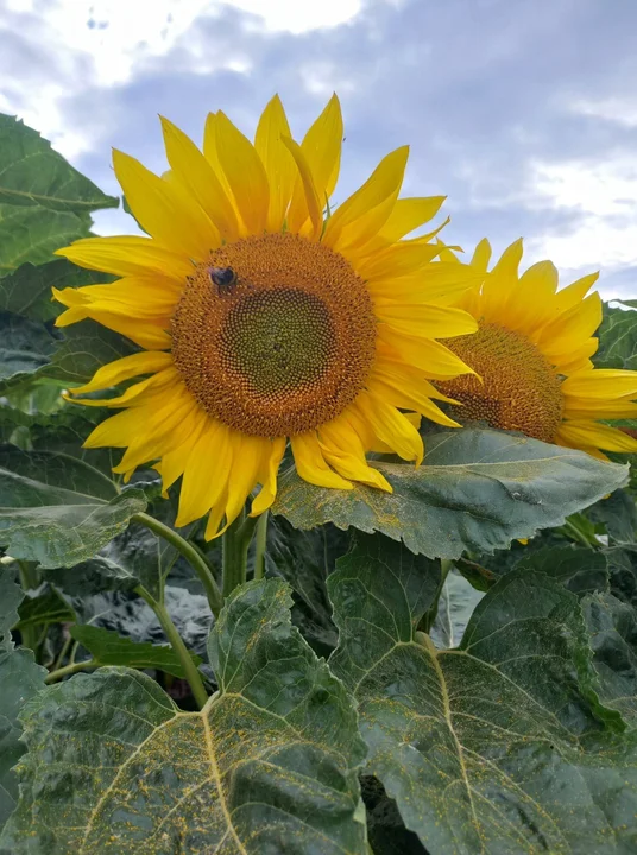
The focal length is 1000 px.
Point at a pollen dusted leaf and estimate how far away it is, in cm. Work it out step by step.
Pixel: (460, 493)
Edges: (275, 512), (626, 476)
Span in pixels = √((626 - 275)² + (512 - 476)²) = 353 px
True span ≈ 18.4 cm
Depth = focal length · true span / span in pixels = 1000 · 18.4 / 353 = 52.1 cm
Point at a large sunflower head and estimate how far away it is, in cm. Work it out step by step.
Pixel: (269, 317)
Edges: (215, 534), (333, 100)
Span in pixels = √((333 - 215)² + (534 - 100)²) = 450 px
True span ≈ 26.4 cm
Depth = focal length · true span / span in pixels = 1000 · 26.4 / 450 = 58.7 cm
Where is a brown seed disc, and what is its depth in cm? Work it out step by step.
Pixel: (275, 334)
Edges: (180, 369), (370, 298)
Span in pixels = √((370 - 180)² + (369 - 298)²) = 203 px
True span ≈ 12.1 cm
Depth = focal length · true span / span in pixels = 1000 · 12.1 / 203 = 59.6 cm
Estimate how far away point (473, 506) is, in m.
0.52
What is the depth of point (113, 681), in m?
0.46
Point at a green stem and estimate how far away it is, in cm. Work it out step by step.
Pixel: (177, 646)
Edges: (142, 586), (206, 701)
Span in pixels = √((206 - 142)² + (701 - 586)²) = 132 px
True span ≈ 7.8 cm
Depth = focal length · true span / span in pixels = 1000 · 7.8 / 132 = 59.1 cm
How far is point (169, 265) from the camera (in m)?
0.58
